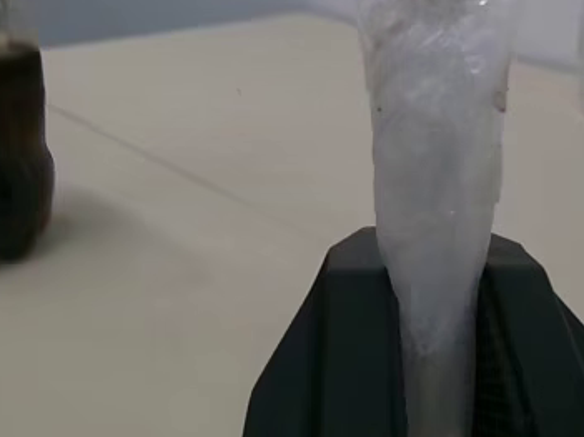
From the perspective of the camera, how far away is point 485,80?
68 mm

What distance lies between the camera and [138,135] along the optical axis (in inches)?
18.10

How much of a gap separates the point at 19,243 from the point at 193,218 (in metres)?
0.083

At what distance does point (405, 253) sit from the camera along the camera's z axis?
0.072 metres

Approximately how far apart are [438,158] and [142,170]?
1.161 feet

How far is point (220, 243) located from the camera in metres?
0.327

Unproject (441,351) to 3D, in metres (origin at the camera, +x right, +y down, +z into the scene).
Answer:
(0.016, 0.015, 0.073)

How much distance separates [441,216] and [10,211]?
10.43 inches

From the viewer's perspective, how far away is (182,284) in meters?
0.296

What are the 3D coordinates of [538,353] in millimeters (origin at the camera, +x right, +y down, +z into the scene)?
(23, 13, 62)

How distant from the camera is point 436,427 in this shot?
75 millimetres

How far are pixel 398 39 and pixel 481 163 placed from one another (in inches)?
0.64

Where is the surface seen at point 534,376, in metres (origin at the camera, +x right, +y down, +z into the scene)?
(0.023, 0.015, 0.061)

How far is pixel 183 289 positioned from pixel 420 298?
22.9 cm

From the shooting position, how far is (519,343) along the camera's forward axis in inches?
2.48

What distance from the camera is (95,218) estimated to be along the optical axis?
350 millimetres

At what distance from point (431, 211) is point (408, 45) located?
0.059ft

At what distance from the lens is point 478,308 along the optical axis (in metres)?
0.072
